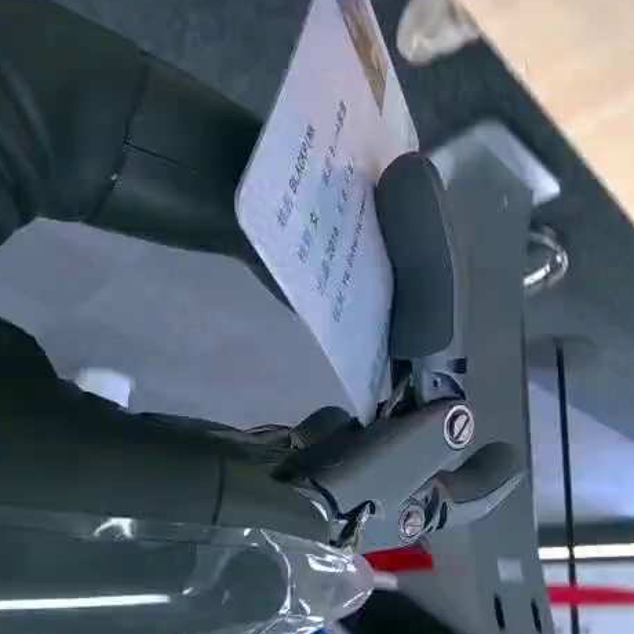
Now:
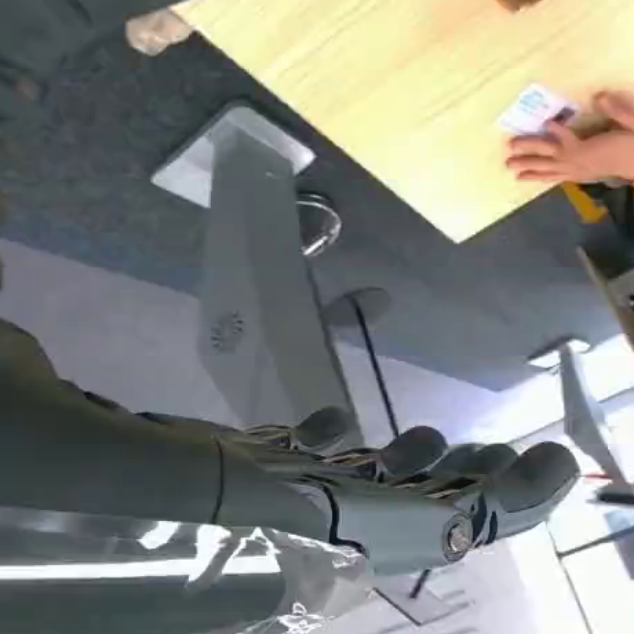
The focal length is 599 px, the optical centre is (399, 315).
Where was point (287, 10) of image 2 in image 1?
[633, 73]
